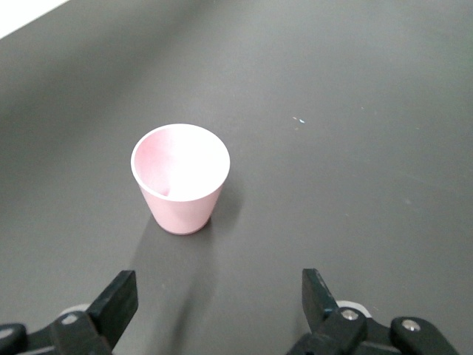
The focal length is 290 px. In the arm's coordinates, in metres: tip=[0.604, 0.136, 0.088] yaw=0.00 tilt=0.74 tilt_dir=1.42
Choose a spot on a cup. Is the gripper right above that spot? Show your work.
Cup: pixel (181, 178)
Spot straight below the gripper: (213, 320)
Offset right in the picture: about -0.038 m
Offset up in the picture: about 0.125 m
Picture right, in the arm's axes = (cos(yaw), sin(yaw)) = (cos(0.00), sin(0.00)) = (1.000, 0.000)
Picture up, in the arm's axes = (-sin(yaw), cos(yaw)) = (0.000, 1.000)
Move = offset right * picture right + offset up * picture up = -0.038 * (1.000, 0.000) + 0.125 * (0.000, 1.000) = (-0.038, 0.125) m
Target = tip + move = (0.604, 0.136) + (-0.038, 0.125) = (0.566, 0.261) m
Distance to move = sqrt((-0.038)^2 + 0.125^2) = 0.131 m
Lined up (within 0.02 m)? 0.131 >= 0.02, so no
